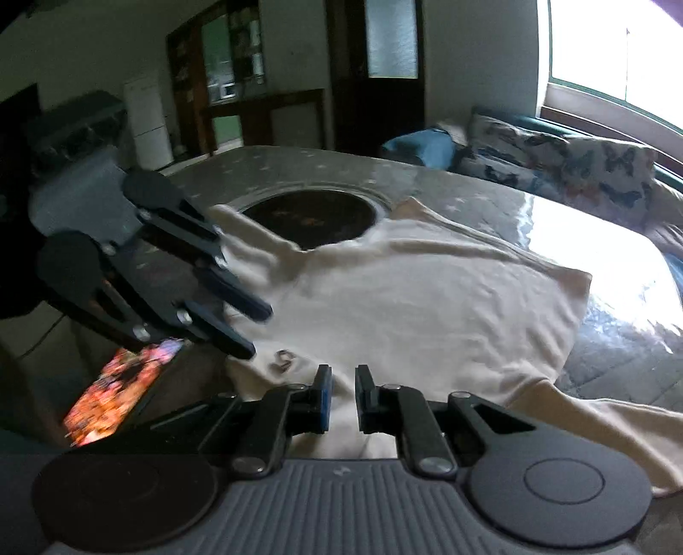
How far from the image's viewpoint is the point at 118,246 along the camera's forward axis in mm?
174

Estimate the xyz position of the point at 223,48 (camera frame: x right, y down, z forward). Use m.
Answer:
(-1.666, -3.485, 3.208)

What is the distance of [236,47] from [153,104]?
51.52 inches

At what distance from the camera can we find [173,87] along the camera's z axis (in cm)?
331.2

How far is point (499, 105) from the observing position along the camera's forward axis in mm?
1529

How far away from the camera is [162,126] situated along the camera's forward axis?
3168mm

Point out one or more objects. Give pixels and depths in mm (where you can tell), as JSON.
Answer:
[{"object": "table", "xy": [619, 342]}, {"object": "round dark inset", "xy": [307, 217], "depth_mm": 474}, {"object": "lit phone screen", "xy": [120, 393], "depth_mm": 221}]

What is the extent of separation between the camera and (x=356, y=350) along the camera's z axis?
0.253 meters

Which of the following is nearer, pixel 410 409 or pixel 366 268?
pixel 410 409

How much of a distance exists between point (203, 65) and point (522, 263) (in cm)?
467.7

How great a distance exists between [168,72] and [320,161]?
173.86 inches

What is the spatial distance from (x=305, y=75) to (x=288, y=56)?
284 mm

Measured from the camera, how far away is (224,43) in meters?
3.144

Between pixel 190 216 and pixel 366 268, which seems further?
pixel 366 268

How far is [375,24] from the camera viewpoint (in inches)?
76.33

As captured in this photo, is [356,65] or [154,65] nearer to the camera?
[356,65]

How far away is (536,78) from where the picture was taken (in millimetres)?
1286

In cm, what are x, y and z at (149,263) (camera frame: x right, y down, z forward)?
(-27.9, -4.8, 39.9)
